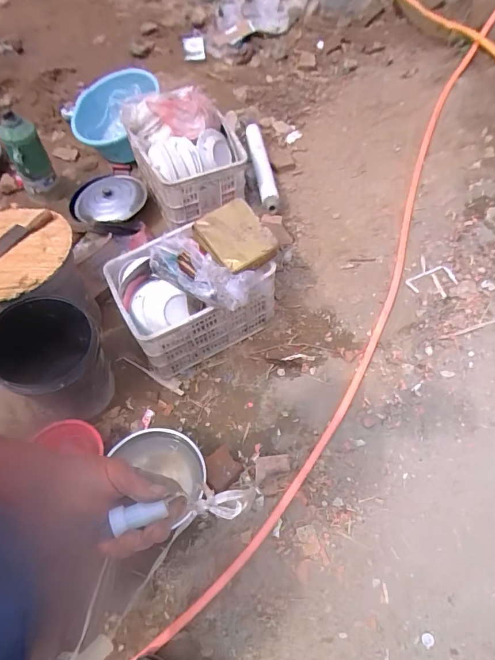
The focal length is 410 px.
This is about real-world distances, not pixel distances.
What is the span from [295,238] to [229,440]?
916 mm

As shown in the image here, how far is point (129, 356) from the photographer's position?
1539 millimetres

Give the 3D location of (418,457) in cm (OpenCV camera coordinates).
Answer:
(56.1, 42.2, 129.4)

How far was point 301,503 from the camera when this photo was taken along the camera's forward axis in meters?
1.231

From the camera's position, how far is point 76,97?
7.455 ft

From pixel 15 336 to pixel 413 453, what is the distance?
1352mm

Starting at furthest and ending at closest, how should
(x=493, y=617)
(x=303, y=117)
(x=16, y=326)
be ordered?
(x=303, y=117), (x=16, y=326), (x=493, y=617)

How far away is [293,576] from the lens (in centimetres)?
112.8

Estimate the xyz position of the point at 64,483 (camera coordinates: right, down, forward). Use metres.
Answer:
(-0.181, 0.153, 0.391)

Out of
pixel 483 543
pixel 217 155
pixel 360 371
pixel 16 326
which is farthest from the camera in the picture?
pixel 217 155

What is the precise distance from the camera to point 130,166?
1927mm

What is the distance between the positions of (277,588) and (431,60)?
252.9 centimetres

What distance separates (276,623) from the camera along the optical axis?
1.062 meters

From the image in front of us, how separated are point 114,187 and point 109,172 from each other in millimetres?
178

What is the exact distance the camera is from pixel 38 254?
4.359 ft

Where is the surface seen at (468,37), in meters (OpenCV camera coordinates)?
(1.056, -1.373, 2.149)

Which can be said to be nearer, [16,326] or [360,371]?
[16,326]

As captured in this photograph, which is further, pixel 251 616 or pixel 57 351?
pixel 57 351

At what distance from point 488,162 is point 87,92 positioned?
192.3 cm

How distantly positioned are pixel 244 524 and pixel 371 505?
1.331ft

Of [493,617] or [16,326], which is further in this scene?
[16,326]

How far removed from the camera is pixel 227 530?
1.195 meters

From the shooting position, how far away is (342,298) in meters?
1.624
